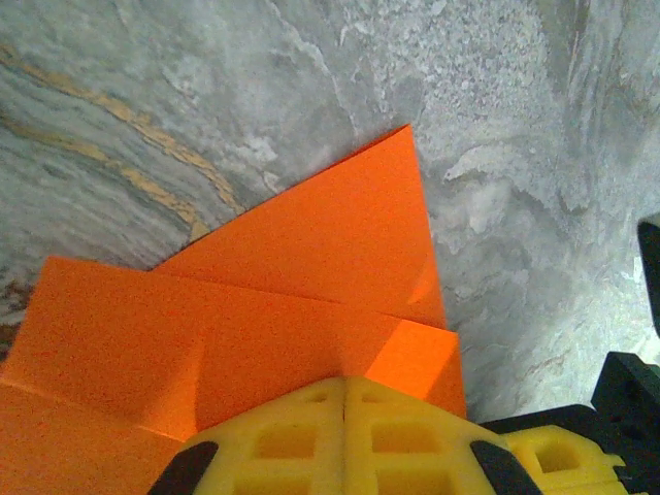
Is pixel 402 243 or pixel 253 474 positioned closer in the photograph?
pixel 253 474

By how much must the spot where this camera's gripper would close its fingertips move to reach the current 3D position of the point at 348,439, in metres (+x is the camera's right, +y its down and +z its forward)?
(0.001, -0.005, -0.030)

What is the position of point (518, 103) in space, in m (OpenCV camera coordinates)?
(0.057, -0.045, 0.125)

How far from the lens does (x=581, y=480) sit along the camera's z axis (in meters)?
0.103

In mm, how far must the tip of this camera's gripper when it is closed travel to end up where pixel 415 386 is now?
28

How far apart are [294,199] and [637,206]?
267mm

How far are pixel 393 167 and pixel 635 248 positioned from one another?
26.3 centimetres

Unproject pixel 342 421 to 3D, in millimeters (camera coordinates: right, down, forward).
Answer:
(1, 30, 69)

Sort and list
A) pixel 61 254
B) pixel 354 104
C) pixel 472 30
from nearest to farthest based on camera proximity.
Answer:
1. pixel 61 254
2. pixel 354 104
3. pixel 472 30

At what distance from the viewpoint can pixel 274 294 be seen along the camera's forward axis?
7.5 centimetres

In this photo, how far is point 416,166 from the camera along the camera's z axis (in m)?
0.094

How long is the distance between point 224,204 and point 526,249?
12.2 centimetres

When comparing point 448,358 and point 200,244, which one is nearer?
point 200,244

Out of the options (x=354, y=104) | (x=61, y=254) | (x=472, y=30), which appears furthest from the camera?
(x=472, y=30)

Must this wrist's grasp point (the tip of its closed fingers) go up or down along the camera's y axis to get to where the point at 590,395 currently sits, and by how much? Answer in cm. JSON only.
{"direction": "down", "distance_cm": 6.3}

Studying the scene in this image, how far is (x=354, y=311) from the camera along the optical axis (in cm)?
8.9

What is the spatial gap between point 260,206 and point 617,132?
0.668 feet

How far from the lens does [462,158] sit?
4.34 inches

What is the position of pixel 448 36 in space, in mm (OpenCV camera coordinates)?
(27, -51, 96)

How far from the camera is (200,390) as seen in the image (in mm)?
68

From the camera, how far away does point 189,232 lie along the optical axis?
6.3 centimetres

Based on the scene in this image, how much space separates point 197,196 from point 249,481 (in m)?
0.043

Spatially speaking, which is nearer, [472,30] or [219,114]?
[219,114]

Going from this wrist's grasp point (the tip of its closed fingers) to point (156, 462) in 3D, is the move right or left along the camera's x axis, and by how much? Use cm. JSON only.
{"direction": "left", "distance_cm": 3.1}

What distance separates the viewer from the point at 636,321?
1.060ft

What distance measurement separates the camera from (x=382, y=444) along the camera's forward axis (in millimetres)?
71
